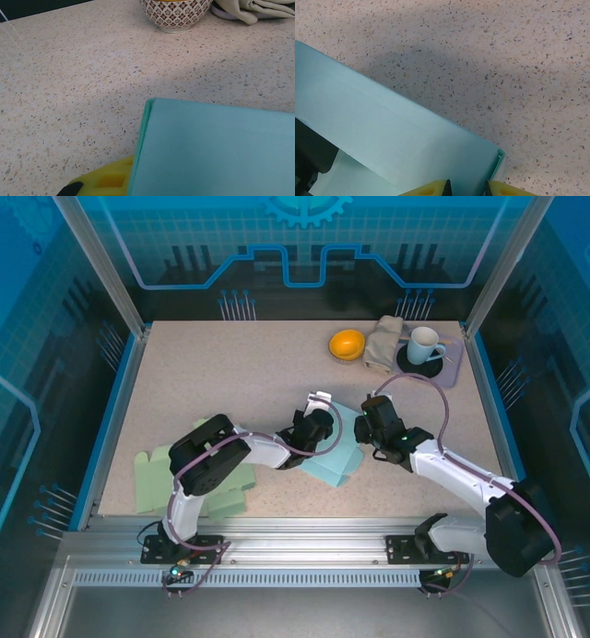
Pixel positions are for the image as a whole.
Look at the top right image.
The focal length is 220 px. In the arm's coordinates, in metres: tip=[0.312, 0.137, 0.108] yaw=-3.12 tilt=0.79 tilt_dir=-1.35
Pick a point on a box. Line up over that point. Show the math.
Box: pixel (395, 126)
Going straight down, the gripper lands at: (468, 192)
Error right in the picture ≈ -0.036 m
Error up in the picture ≈ 0.032 m
Picture right, in the arm's axes = (cos(yaw), sin(yaw)) = (cos(-3.12), sin(-3.12)) = (-1.000, -0.022)
Picture up, in the arm's axes = (-sin(yaw), cos(yaw)) = (0.022, -1.000)
Move = error right * picture right + error up * picture up = -0.036 * (-1.000, -0.022) + 0.032 * (0.022, -1.000) = (0.037, -0.031) m
Target = tip + move = (0.312, 0.137) + (0.037, -0.031) = (0.349, 0.106) m
Distance to move = sqrt(0.037^2 + (-0.031)^2) = 0.048 m
Lined up to begin with (within 0.02 m)? 0.048 >= 0.02, so no
